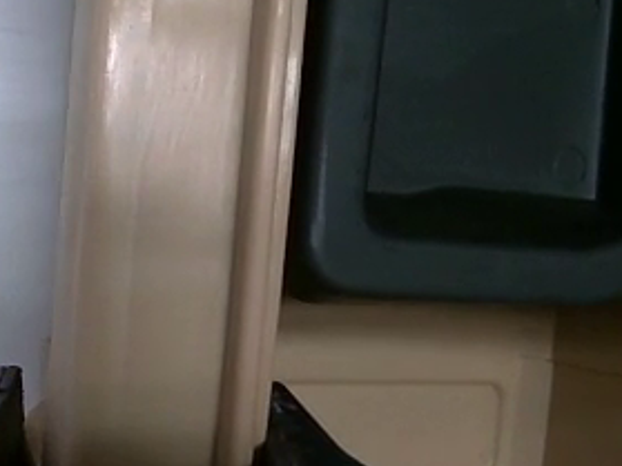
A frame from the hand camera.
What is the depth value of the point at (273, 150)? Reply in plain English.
The camera's distance to the point at (273, 150) comes out to 10.9 centimetres.

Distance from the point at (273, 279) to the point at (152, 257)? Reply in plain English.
The direct distance between the point at (152, 257) and the point at (273, 279) works out to 1.6 centimetres.

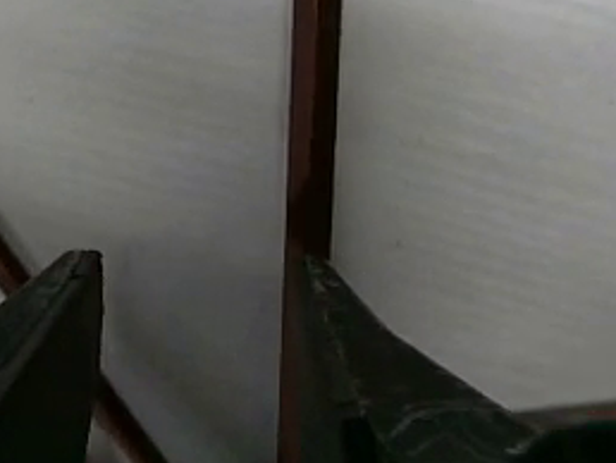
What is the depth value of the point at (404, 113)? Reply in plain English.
The camera's distance to the point at (404, 113) comes out to 16.0 centimetres.

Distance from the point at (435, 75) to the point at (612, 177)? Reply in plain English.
The direct distance between the point at (612, 177) and the point at (435, 75) works out to 3.4 centimetres.

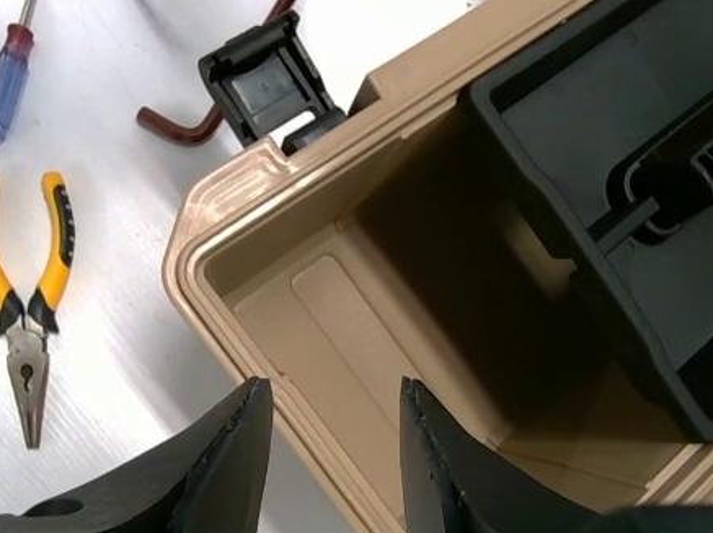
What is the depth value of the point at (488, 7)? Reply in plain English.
The camera's distance to the point at (488, 7) comes out to 29.8 centimetres.

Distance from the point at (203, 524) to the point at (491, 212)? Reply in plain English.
The direct distance between the point at (491, 212) and the point at (203, 524) works out to 40.7 centimetres.

